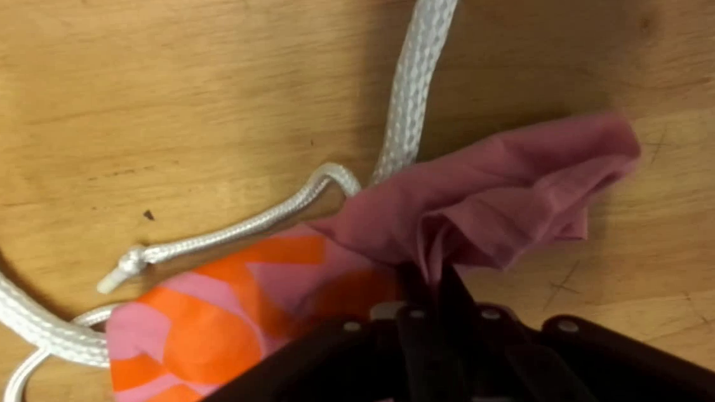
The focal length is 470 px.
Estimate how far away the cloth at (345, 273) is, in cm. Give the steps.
Physical size ≈ 20.6 cm
Opposite edges: (114, 391), (630, 129)
Size in pixels = sqrt((630 - 114)^2 + (391 - 129)^2) = 579 px
Distance from the camera = focal length * physical size / size in pixels = 470 * 20.6 / 579 = 16.7 cm
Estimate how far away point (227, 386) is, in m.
0.098
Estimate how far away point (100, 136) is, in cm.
17.9
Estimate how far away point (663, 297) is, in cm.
19.7
